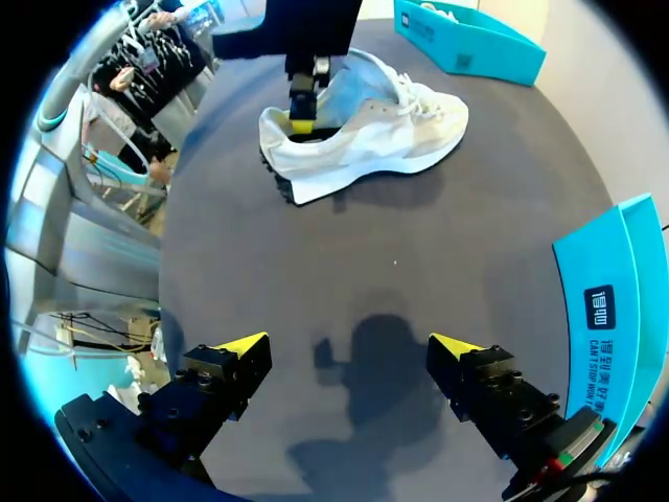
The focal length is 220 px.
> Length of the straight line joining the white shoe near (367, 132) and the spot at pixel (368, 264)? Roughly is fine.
14cm
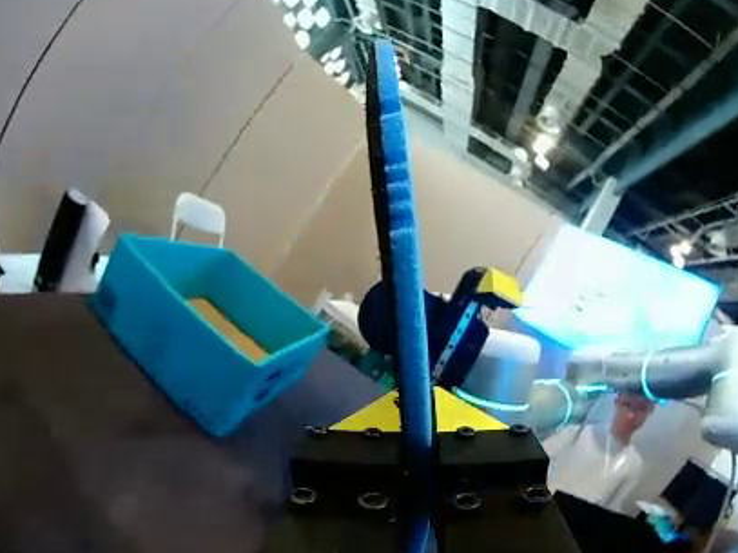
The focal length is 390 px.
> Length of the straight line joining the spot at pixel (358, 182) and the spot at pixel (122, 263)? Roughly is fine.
241cm
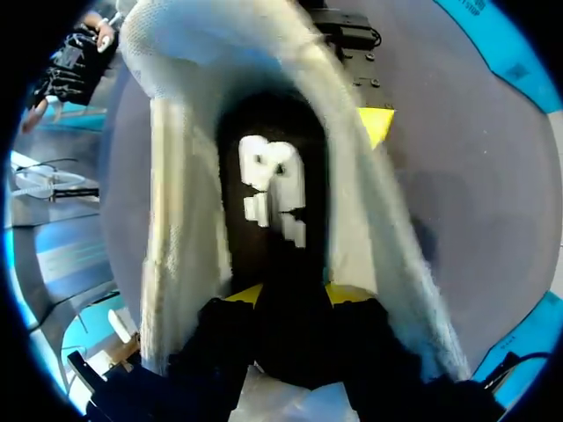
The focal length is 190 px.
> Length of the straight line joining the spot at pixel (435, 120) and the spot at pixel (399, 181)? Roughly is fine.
7cm
